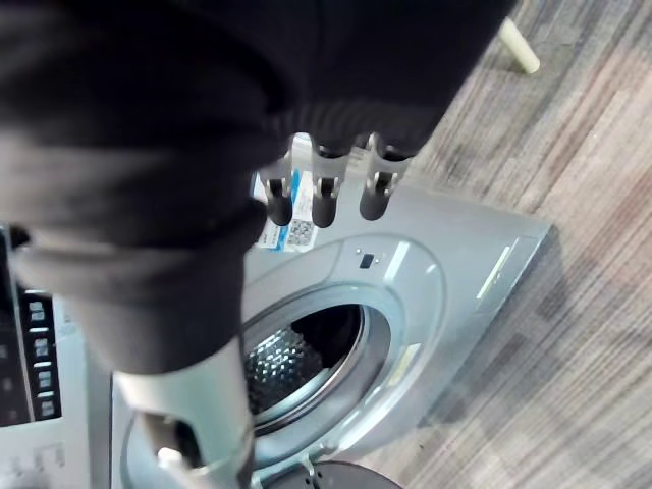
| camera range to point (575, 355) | 524 millimeters |
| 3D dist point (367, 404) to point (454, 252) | 298 millimeters |
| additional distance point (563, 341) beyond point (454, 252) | 152 millimeters |
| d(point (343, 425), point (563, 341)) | 412 millimeters |
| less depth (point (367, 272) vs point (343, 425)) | Point (367, 272) |
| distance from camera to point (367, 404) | 515 millimeters |
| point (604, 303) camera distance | 490 millimeters |
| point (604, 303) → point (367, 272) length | 443 millimeters |
